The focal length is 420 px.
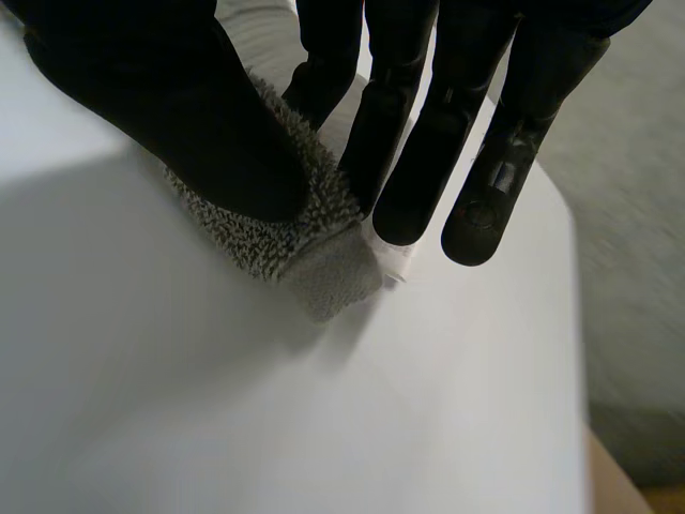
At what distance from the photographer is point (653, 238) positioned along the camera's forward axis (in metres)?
0.599

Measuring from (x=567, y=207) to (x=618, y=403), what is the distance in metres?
0.415

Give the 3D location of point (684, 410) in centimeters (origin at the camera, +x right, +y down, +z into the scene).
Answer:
(58.0, 26.4, 70.1)

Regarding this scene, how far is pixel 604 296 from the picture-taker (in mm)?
668

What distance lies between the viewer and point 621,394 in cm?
73.5

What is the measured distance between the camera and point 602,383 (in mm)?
741

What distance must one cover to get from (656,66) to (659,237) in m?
0.232

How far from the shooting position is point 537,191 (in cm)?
52.5

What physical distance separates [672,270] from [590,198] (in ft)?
0.524

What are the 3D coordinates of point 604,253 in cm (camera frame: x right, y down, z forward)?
(40.4, 0.0, 63.7)

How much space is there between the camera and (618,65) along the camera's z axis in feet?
1.719

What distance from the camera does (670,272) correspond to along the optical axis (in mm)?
611

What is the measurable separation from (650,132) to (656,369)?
1.301 feet

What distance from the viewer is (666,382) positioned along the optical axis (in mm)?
690

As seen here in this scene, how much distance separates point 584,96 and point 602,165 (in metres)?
0.098

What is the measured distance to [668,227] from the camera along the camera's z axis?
58.4cm

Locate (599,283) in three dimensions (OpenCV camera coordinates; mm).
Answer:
(413, 47, 661)
